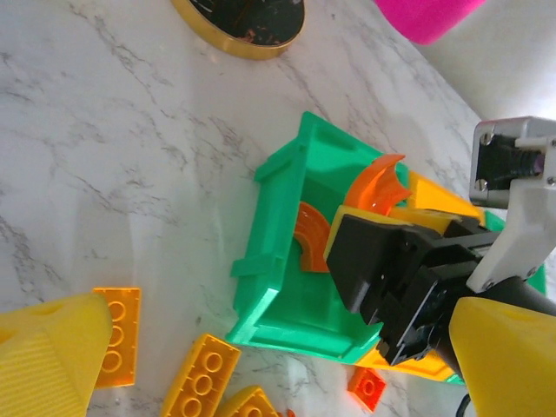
The camera is separated from pixel column 482, row 129 by 15.0 cm.
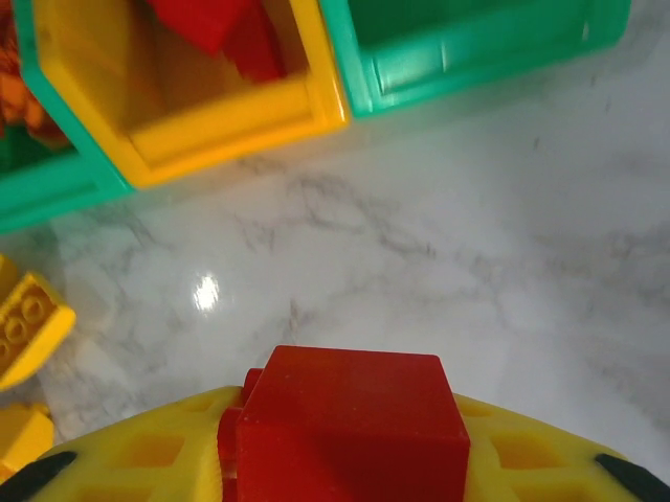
The camera is separated from pixel column 652, row 235 by 19.0 cm.
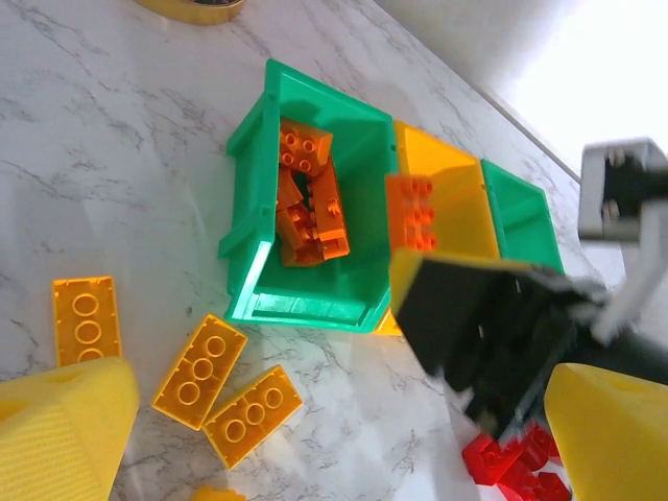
The camera is separated from pixel column 595, row 161 by 15.6 cm.
